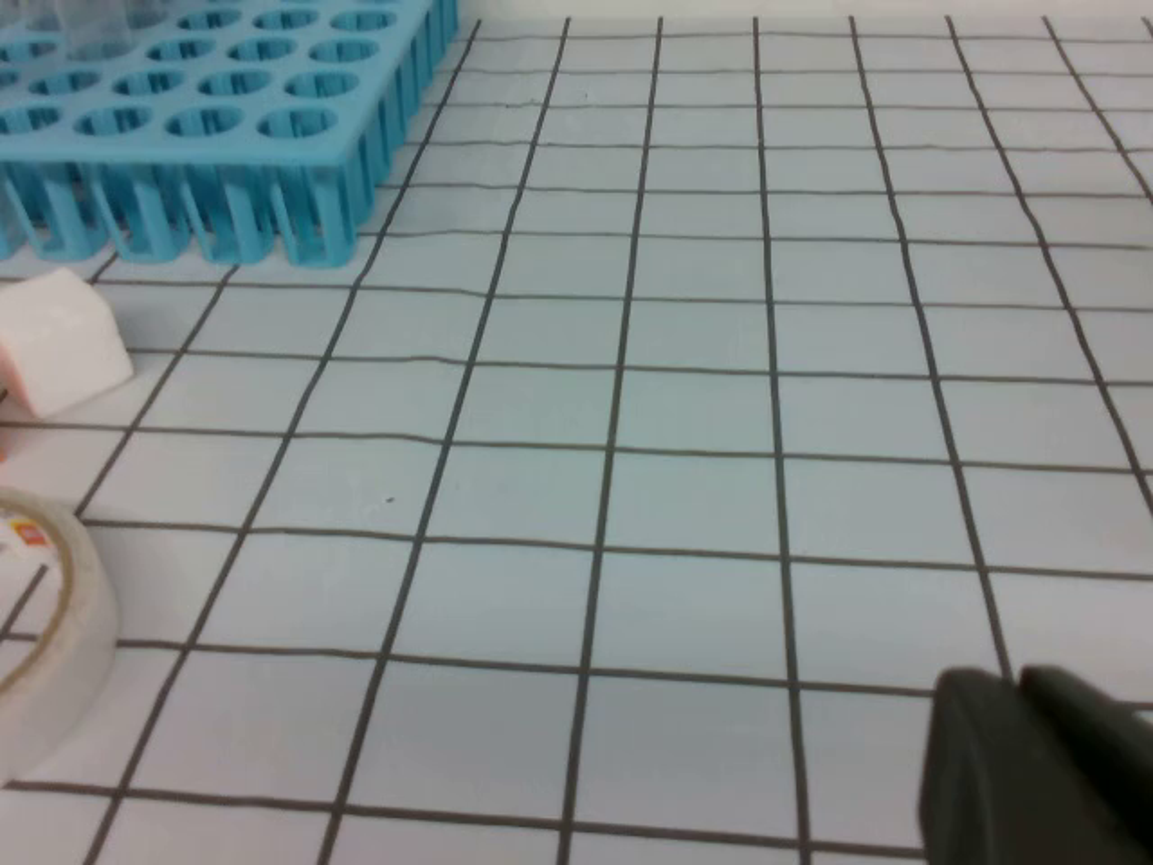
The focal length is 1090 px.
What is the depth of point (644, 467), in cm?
32.2
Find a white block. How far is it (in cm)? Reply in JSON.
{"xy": [54, 332], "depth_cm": 33.6}
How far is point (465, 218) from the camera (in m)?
0.433
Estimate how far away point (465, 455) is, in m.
0.328
